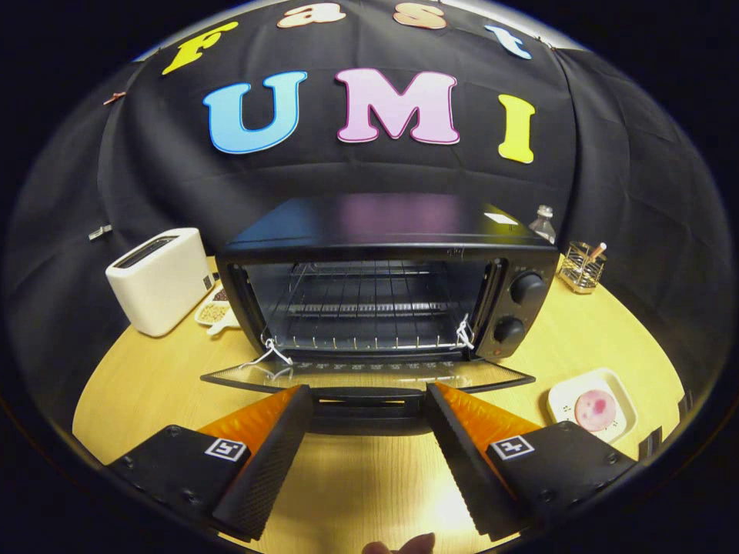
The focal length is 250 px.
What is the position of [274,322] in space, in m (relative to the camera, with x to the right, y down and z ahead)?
(-0.114, 0.062, 0.282)

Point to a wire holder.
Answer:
(582, 267)

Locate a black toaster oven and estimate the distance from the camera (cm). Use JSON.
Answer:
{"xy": [391, 231], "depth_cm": 21.8}

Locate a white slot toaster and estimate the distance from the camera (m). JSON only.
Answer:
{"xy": [158, 281], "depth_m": 0.305}

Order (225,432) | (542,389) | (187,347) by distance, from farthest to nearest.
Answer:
(187,347) > (542,389) > (225,432)

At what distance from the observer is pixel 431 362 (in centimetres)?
28.8

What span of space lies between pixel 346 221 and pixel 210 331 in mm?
292

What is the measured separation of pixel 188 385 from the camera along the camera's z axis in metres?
0.249

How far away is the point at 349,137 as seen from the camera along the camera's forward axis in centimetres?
59.8

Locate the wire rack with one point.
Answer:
(361, 308)

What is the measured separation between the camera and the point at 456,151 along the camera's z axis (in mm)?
637

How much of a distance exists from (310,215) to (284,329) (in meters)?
0.168

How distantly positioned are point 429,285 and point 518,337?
7.37 inches

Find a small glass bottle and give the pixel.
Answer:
(543, 222)

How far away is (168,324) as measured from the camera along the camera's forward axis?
1.095 feet

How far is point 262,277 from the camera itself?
0.257 m

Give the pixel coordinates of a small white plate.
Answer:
(626, 396)

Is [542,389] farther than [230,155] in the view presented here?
No

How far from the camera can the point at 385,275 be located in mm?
431

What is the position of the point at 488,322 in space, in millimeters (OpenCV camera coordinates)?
(125, 54, 239)

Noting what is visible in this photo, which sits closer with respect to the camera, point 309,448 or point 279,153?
point 309,448

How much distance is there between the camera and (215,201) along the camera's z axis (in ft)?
2.109

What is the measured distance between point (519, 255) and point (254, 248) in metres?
0.229
